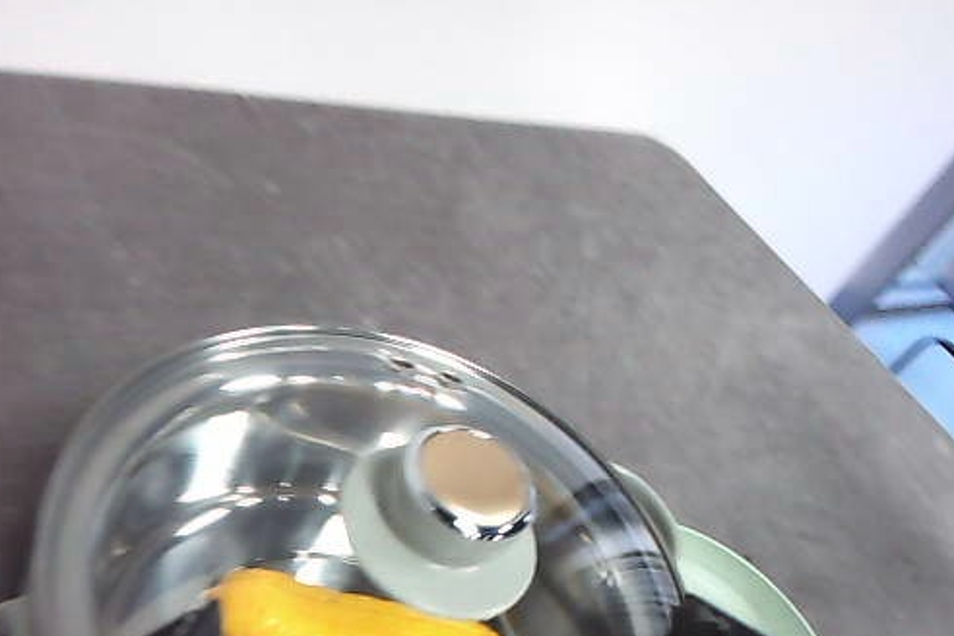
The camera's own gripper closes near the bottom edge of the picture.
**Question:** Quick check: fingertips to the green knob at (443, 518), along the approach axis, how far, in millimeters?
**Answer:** 123 millimeters

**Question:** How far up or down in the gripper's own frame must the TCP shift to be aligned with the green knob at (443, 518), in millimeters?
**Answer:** Down by 40 millimeters

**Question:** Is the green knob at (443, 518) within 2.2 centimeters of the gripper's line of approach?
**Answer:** No

